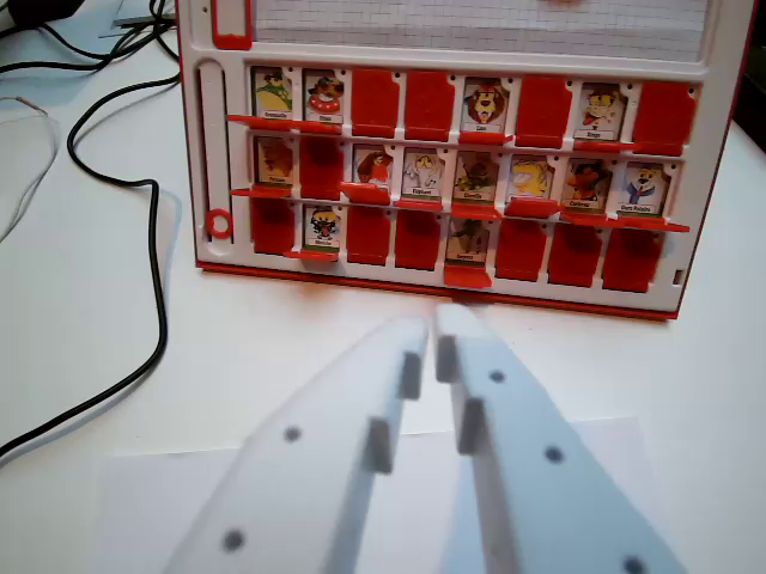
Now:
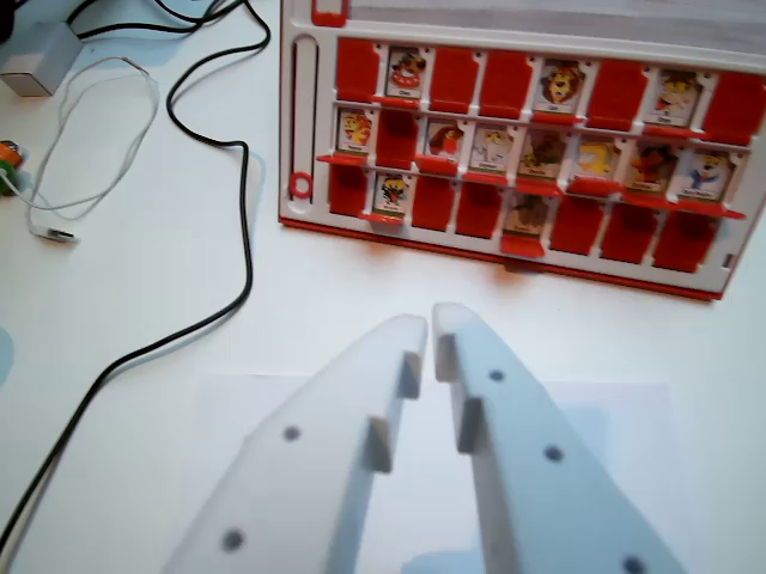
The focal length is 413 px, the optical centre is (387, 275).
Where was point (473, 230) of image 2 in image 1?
[414, 261]
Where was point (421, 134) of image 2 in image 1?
[348, 161]
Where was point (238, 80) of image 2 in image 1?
[150, 116]
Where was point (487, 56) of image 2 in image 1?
[407, 76]
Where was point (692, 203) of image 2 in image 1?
[633, 219]
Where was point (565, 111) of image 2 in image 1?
[494, 131]
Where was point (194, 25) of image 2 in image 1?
[101, 62]
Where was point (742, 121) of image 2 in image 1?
[671, 130]
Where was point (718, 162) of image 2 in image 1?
[653, 174]
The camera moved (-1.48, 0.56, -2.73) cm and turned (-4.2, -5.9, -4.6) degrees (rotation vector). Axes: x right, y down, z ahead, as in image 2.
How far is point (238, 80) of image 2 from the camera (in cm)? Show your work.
Match in image 1: (150, 116)
Lens distortion: small
Without the rotation = (150, 116) rotated by (4.2, 5.9, 4.6) degrees = (211, 73)
Parallax in x = 211 - 238 = -27 px
Pixels from centre = 211 - 387 = -176 px
Depth = (focal length * move right - pixels from centre * move ahead) / parallax = (413 * (-1.48) - (-176) * (-2.73)) / (-27) = (-611.24 - 480.48) / (-27) = -1091.72 / (-27) = 40.4 cm
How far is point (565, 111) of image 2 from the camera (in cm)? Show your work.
Match in image 1: (494, 131)
Lens distortion: small
Without the rotation = (494, 131) rotated by (4.2, 5.9, 4.6) degrees = (558, 102)
Parallax in y = 102 - 111 = -9 px, too small to triangulate
Depth by eye: about 24.6 cm
